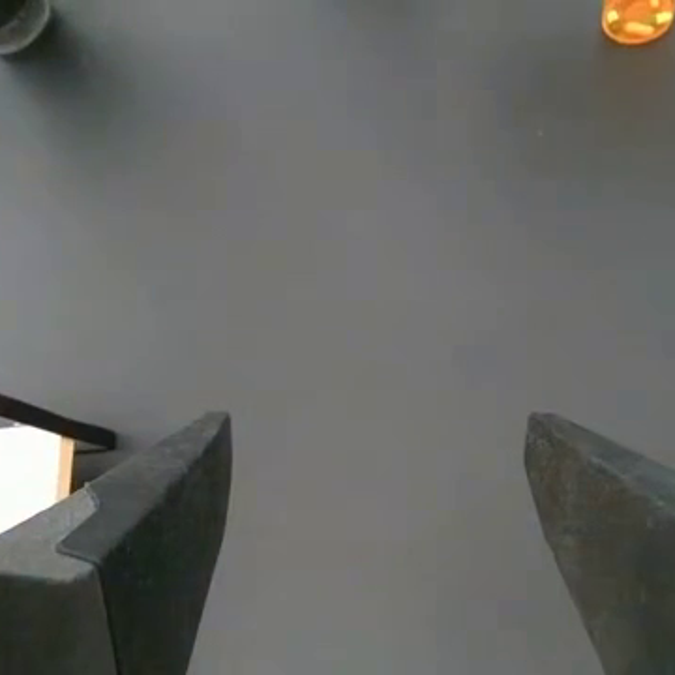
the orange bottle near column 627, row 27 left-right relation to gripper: right
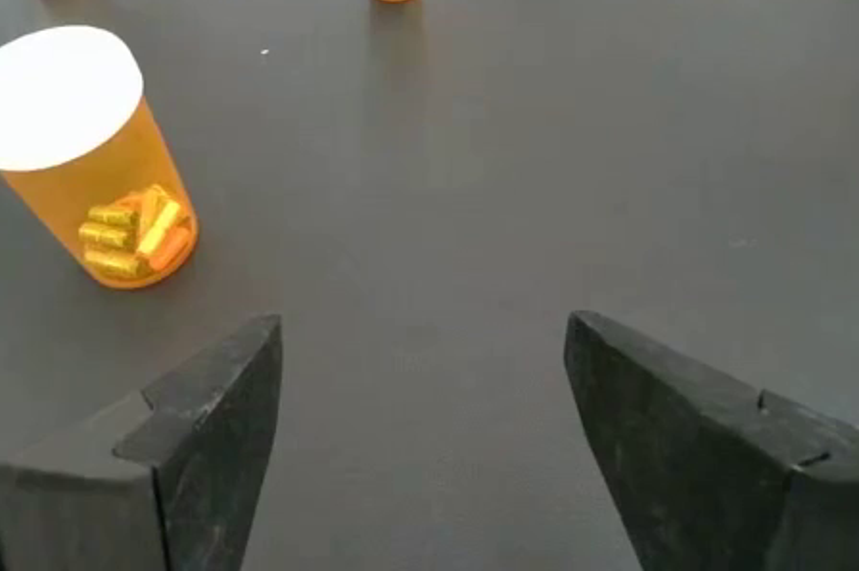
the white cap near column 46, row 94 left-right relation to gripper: left
